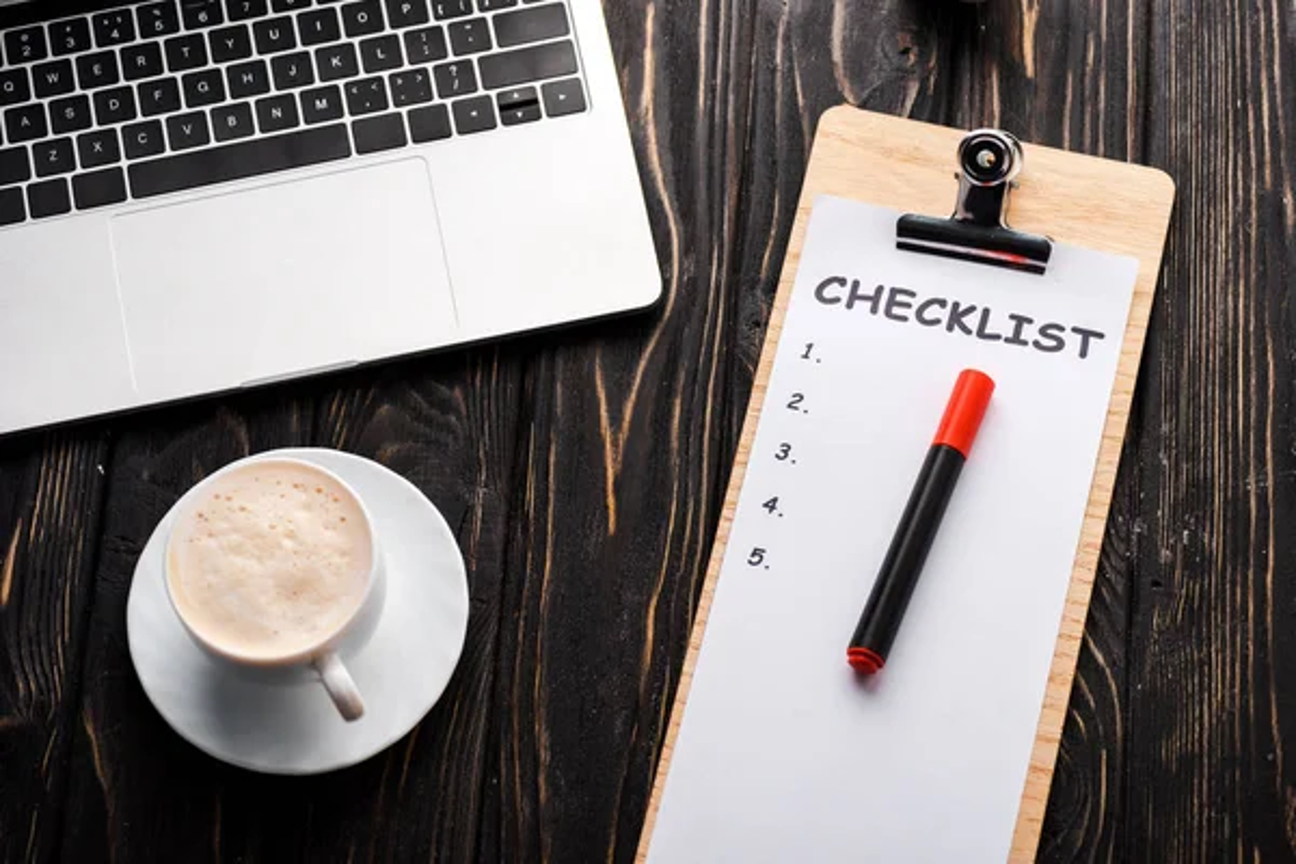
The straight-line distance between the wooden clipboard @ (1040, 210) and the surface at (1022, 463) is 108 mm.
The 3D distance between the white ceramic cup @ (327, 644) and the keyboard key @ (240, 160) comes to 218 mm.
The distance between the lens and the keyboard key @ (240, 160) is 930 mm.
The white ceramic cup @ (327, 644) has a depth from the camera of 842 mm.
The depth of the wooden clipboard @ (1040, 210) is 935 mm.
